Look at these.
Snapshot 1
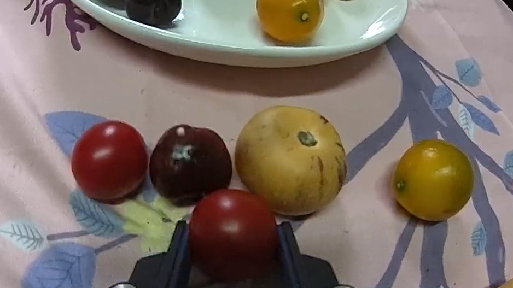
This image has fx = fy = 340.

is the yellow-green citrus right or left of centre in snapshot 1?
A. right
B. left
A.
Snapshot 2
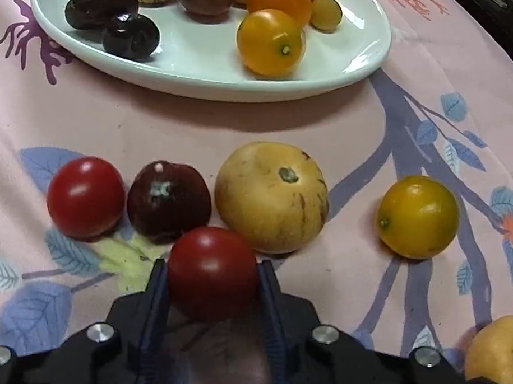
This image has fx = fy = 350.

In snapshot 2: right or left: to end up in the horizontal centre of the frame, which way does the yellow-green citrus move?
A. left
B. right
A.
